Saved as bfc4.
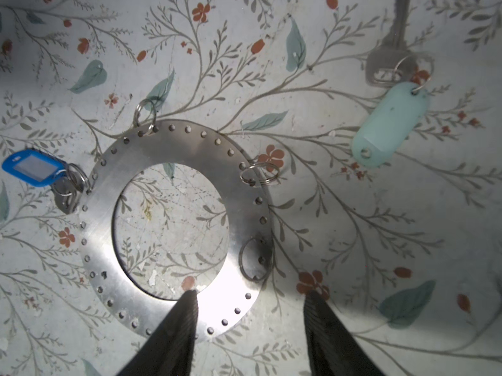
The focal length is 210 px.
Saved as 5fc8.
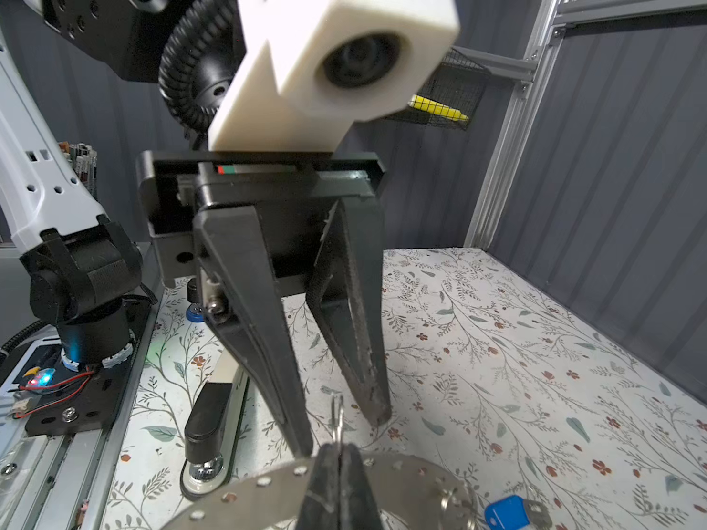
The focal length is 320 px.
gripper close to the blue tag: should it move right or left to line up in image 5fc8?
Right.
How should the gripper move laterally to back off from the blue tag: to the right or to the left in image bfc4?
Right.
